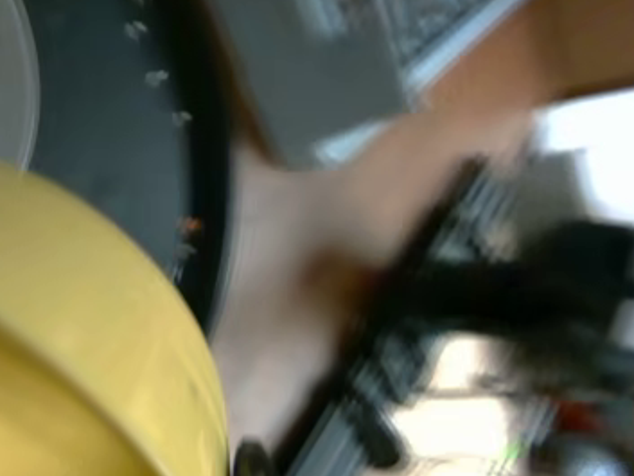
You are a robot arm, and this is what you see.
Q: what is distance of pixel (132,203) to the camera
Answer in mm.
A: 295
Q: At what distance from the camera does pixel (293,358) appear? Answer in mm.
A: 401
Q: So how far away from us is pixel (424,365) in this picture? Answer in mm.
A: 484
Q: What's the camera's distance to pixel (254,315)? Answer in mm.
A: 372
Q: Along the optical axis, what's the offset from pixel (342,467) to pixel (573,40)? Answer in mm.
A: 456
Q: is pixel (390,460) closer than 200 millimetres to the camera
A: No.
